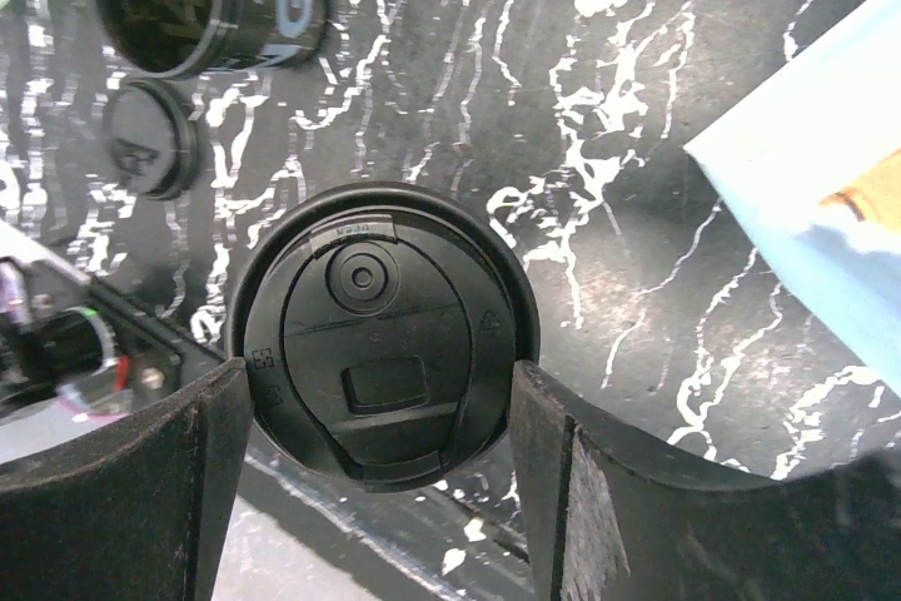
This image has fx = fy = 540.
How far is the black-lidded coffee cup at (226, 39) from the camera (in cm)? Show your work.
Actual size ≈ 11.6 cm
Opposite edges: (109, 39), (322, 39)
Size in pixels = 322 − 109 = 213 px
Depth = focal length × actual size / size in pixels = 540 × 11.6 / 213 = 29.4 cm
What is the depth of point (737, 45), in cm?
24.6
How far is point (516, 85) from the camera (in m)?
0.29
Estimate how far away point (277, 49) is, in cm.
29.6
